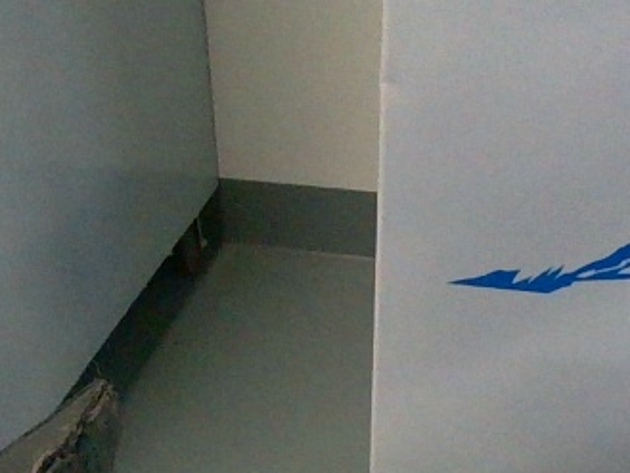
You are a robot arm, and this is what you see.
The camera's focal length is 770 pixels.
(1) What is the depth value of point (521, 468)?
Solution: 405 millimetres, roughly.
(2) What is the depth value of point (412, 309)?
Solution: 372 millimetres, roughly.
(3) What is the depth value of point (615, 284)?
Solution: 337 millimetres, roughly.
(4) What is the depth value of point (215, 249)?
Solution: 1133 millimetres, roughly.
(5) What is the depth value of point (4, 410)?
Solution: 638 millimetres, roughly.
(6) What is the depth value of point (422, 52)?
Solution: 303 millimetres, roughly.
